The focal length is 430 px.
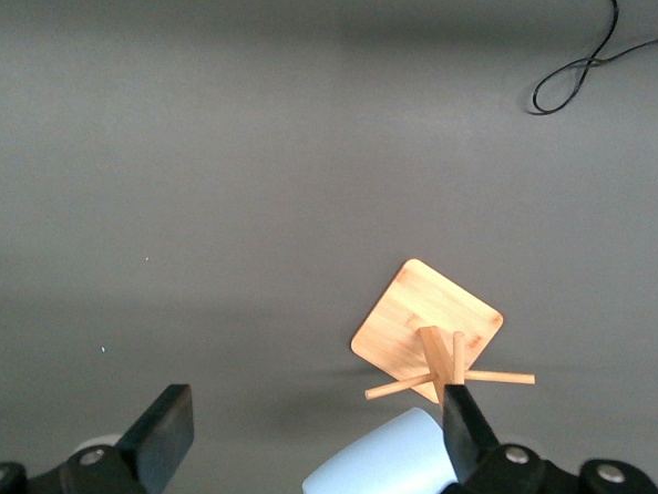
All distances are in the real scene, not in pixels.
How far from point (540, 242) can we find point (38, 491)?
23.73 inches

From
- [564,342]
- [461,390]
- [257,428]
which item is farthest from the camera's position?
[257,428]

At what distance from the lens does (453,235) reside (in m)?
0.589

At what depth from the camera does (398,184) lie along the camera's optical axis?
22.99 inches

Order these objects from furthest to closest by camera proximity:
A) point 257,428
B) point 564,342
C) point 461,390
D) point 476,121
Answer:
point 257,428 > point 564,342 > point 476,121 > point 461,390

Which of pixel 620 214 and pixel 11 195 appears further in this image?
pixel 11 195

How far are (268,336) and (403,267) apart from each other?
0.221m

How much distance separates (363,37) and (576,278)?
0.438m

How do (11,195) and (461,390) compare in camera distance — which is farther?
(11,195)

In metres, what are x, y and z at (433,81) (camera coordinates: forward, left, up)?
(0.561, -0.138, 0.218)

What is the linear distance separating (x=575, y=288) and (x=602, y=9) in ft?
1.194

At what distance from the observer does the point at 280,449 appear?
2.156 feet

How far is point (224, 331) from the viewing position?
63.5 cm

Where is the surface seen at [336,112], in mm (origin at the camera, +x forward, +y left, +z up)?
(576, -10, 181)

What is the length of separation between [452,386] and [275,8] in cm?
56.2

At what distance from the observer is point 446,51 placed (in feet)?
1.817

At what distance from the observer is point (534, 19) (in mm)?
541

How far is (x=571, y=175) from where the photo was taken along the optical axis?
56.5cm

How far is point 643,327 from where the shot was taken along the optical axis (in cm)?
59.0

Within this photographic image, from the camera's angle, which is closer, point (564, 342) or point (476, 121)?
point (476, 121)

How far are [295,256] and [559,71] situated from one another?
42.8 cm

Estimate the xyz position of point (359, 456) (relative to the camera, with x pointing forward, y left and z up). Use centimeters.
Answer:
(33.4, -2.4, -16.5)

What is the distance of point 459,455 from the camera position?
0.128m
